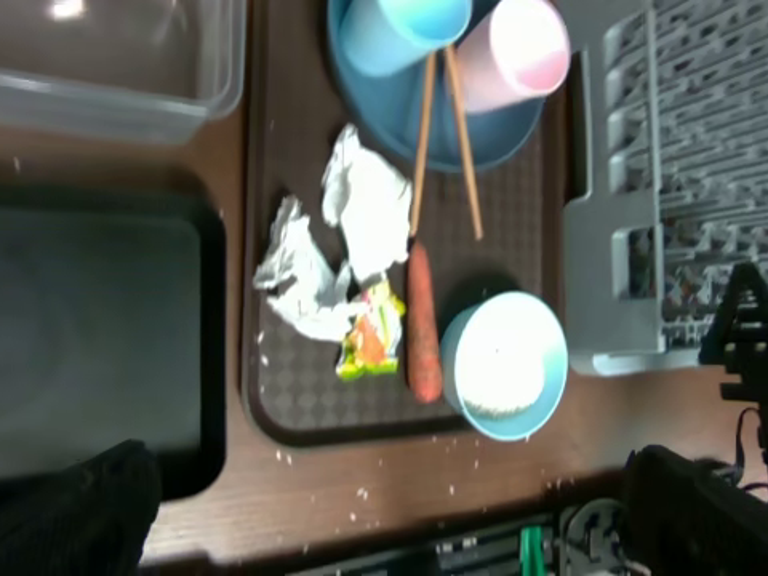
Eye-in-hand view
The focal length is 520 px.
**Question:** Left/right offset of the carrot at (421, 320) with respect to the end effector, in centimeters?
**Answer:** 2.4 cm to the right

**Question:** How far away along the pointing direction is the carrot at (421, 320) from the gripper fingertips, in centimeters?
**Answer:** about 29.0 cm

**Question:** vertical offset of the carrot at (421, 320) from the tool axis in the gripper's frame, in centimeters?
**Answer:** 13.2 cm down

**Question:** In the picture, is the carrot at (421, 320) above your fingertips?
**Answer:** yes

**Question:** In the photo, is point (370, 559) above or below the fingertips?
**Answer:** below

